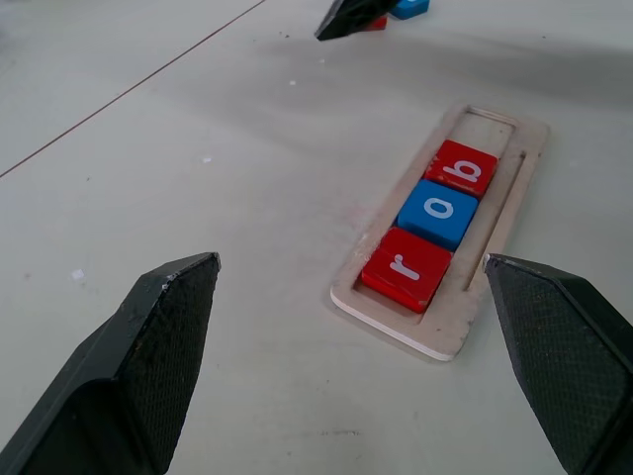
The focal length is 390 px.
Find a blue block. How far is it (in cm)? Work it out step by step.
Pixel: (436, 213)
Opposite edges: (407, 199), (467, 226)
Size in pixels = sqrt((467 - 407)^2 + (226 - 199)^2) = 66 px
Physical size: about 3.2 cm
Distance = focal length * physical size / size in pixels = 390 * 3.2 / 66 = 18.9 cm
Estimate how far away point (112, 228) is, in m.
0.208
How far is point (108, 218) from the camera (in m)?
0.212
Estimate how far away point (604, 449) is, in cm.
6.1
